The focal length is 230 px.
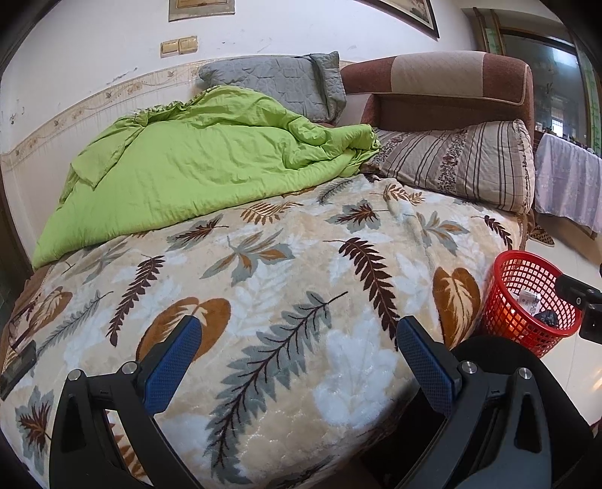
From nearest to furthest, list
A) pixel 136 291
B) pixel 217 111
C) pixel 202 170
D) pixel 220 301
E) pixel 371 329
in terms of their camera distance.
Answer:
pixel 371 329 → pixel 220 301 → pixel 136 291 → pixel 202 170 → pixel 217 111

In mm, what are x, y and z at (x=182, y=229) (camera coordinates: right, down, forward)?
(-296, -54, 528)

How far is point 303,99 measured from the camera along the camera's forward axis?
89.3cm

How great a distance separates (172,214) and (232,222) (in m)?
0.19

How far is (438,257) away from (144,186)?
72.4 cm

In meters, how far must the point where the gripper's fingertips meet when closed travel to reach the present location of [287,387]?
0.11

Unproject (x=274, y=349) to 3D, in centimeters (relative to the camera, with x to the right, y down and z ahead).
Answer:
(-2.6, 10.1, 22.1)

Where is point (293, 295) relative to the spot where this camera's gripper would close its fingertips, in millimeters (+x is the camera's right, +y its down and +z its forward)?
(-8, 22, 159)

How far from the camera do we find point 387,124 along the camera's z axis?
0.93 metres

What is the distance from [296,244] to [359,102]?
35.89 inches

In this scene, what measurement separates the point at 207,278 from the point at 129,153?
1.853ft

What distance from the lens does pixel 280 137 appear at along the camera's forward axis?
0.76 m

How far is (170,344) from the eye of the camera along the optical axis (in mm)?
80

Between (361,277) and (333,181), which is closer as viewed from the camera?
(361,277)

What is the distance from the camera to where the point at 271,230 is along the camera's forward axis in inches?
18.27

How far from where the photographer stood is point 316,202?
0.58m

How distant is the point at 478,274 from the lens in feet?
0.95

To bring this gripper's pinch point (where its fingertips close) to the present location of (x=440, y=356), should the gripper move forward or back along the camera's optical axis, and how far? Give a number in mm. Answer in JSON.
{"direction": "back", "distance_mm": 58}

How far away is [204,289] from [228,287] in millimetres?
40

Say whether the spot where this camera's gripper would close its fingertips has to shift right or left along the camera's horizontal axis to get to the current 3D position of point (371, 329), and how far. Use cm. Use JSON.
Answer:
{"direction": "right", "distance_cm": 7.9}

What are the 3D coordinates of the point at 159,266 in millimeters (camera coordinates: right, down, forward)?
(-266, 31, 381)

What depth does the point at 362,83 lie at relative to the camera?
88.9 cm

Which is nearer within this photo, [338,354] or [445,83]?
[338,354]

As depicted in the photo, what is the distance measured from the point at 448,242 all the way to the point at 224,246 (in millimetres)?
419

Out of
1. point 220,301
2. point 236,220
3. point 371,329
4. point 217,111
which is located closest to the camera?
point 371,329

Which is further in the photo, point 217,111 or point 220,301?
point 217,111

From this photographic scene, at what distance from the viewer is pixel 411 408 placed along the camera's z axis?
16.4 centimetres
